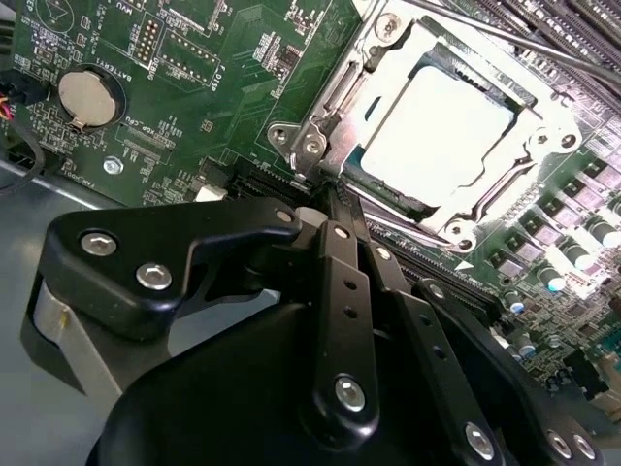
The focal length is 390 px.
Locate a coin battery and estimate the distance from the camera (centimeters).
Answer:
[88,97], 13.7 centimeters

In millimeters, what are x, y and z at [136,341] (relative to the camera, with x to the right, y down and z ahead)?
(-33, 21, 72)

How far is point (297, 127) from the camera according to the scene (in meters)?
0.146

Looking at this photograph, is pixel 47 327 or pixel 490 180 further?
pixel 490 180

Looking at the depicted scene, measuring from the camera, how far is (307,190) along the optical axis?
160mm

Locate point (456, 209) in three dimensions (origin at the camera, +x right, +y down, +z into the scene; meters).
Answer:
(0.060, -0.008, 0.156)

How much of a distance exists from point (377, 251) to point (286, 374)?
6.4 cm

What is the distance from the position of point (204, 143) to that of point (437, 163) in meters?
0.090

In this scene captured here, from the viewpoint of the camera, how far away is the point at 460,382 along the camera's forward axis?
79mm

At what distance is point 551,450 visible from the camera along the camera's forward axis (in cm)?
7.6

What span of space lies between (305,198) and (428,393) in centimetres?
10.1

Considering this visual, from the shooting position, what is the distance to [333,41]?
0.428 feet

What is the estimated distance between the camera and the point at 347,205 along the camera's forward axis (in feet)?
0.475

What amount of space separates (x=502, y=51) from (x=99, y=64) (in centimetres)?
14.1

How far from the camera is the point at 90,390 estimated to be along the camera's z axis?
0.228 feet

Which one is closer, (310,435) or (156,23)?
(310,435)

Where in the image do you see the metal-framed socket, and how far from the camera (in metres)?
(325,108), 0.137 metres

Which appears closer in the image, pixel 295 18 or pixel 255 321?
pixel 255 321

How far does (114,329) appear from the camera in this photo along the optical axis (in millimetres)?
71

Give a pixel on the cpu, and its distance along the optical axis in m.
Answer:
[437, 131], 0.137 m
